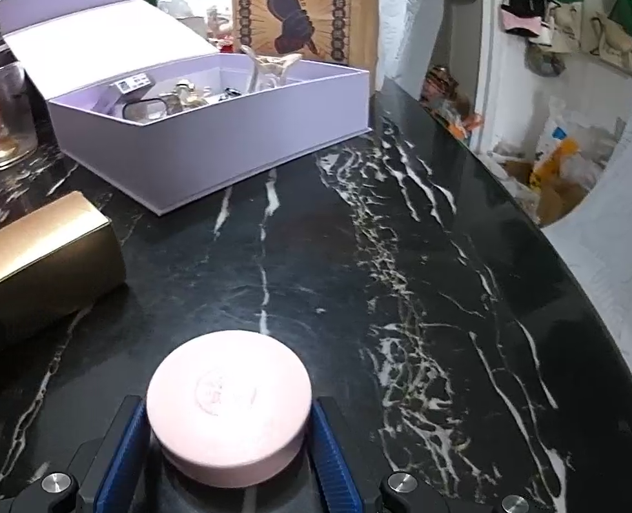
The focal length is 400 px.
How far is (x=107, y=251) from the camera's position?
0.517 feet

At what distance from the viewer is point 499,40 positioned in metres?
1.634

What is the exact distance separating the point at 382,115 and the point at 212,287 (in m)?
0.310

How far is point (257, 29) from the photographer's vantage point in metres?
0.408

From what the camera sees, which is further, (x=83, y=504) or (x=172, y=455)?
(x=172, y=455)

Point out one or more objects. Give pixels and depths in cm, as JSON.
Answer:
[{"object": "black marble table", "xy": [432, 260], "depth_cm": 20.3}, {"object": "pink round case", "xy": [230, 415], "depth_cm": 10.1}, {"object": "open lilac box", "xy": [212, 131], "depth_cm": 23.2}]

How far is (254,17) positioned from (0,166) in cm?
32.9

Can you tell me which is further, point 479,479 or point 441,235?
point 441,235

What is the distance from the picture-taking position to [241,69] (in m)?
0.428

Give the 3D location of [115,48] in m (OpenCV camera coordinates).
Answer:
(-0.220, -0.258, 0.384)

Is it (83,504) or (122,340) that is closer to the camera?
(83,504)

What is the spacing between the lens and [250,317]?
0.164 m

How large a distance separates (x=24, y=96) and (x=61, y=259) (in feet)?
1.020

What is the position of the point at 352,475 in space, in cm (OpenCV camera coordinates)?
(1.0, 4.8, 7.9)

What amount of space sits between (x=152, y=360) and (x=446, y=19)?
9.231 ft

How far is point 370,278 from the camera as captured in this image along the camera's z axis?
0.189 meters

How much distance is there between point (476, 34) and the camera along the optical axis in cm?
183.9

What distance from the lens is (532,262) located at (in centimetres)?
20.9
